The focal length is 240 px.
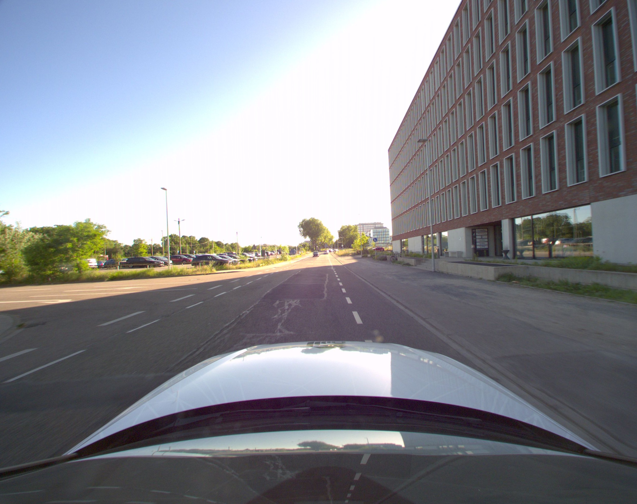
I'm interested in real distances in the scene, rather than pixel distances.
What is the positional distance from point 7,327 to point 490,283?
631 inches

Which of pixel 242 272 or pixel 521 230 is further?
pixel 242 272

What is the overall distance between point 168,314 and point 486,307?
862cm

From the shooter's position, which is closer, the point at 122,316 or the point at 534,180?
the point at 122,316

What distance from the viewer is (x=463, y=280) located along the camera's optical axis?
439 inches

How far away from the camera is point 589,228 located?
1036 cm

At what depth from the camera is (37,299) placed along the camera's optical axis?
11358mm

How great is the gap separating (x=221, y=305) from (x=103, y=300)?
714 centimetres

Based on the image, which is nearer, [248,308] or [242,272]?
[248,308]

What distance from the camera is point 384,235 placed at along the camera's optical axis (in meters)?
33.7

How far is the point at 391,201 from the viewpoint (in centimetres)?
4757

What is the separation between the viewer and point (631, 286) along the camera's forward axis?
6.61m

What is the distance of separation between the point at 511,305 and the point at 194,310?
8.68 m

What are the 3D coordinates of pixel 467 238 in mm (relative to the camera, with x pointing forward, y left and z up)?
(20551, -12464, 1049)

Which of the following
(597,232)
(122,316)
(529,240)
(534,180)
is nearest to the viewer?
(122,316)

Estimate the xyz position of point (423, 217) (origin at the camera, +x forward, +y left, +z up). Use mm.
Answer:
(30621, -12865, 4219)

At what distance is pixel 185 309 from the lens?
737 centimetres

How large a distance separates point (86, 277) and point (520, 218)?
34305 mm

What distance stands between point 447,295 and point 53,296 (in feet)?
59.7

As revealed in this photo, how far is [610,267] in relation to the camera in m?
7.81

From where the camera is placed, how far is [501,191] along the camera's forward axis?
15791 millimetres

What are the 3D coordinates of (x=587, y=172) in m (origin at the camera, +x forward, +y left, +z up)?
(10.41, -11.58, 3.38)

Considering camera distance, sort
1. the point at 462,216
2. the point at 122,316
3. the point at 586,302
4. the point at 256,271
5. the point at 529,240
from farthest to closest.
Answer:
the point at 256,271
the point at 462,216
the point at 529,240
the point at 122,316
the point at 586,302
